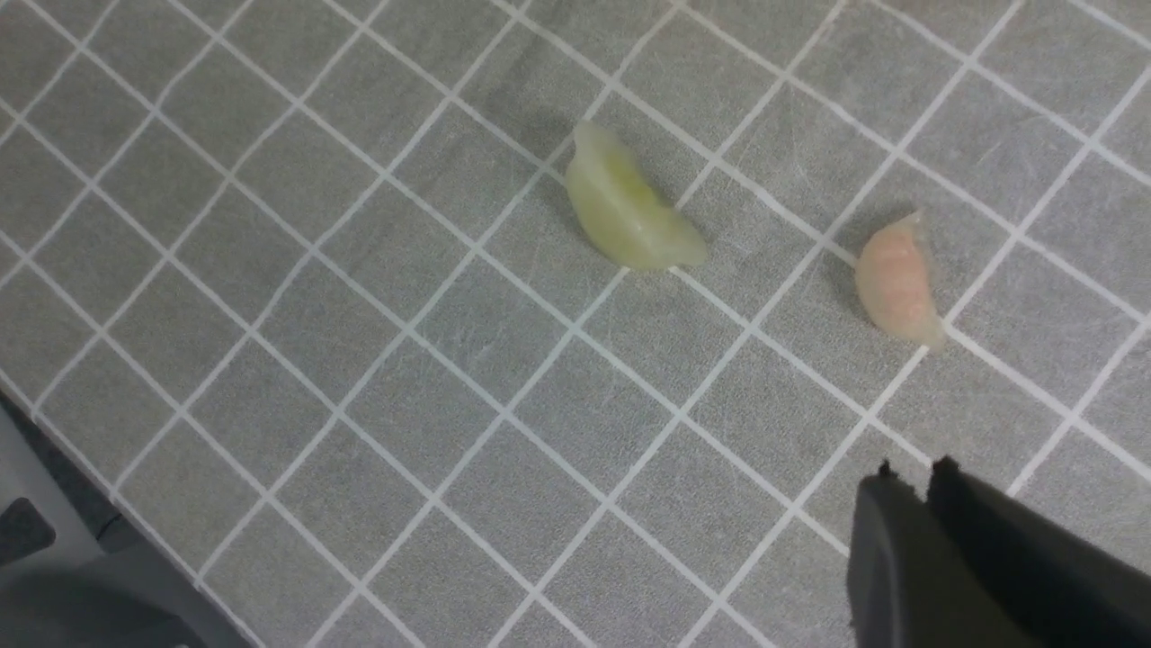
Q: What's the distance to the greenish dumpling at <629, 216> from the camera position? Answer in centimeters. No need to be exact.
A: About 27 cm
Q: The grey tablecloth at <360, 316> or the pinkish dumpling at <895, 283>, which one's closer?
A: The pinkish dumpling
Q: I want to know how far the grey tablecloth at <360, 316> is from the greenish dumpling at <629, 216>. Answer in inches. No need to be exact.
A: About 4 in
